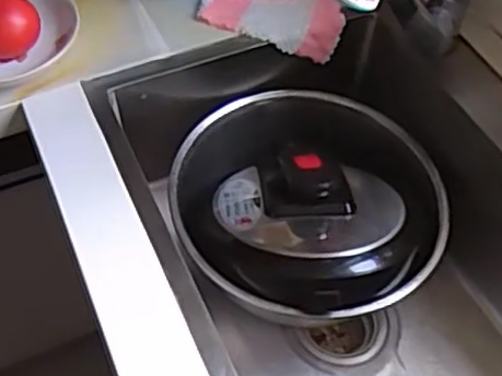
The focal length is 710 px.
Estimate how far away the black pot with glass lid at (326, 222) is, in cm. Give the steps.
Edges: (169, 210), (450, 212)
True span ≈ 33.1 cm
Apparent span = sqrt((450 - 169)^2 + (212 - 210)^2) = 281 px
Depth = focal length * true span / apparent span = 710 * 33.1 / 281 = 83.6 cm
